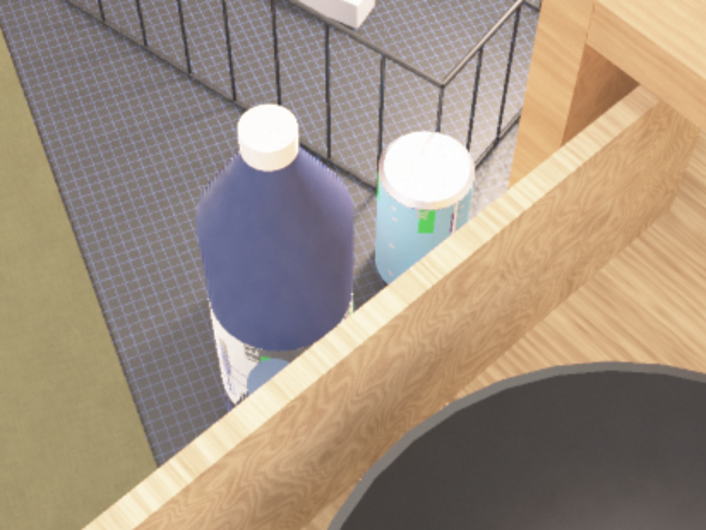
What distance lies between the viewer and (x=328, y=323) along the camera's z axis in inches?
29.08

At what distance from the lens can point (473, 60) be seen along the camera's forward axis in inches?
41.99

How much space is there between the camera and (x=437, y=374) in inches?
15.59

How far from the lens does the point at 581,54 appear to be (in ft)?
1.18

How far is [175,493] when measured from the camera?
1.013 ft

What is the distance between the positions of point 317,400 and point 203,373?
1.915ft

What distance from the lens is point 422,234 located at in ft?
2.85

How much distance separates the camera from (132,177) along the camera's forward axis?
39.38 inches

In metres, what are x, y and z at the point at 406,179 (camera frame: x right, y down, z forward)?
(0.037, -0.058, 0.851)

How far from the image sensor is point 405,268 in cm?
91.1

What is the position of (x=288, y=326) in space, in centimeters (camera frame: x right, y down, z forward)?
(-3.7, 3.5, 72.0)

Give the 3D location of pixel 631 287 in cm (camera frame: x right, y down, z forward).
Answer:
(9.9, 0.8, 44.8)

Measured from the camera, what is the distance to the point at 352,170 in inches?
39.30
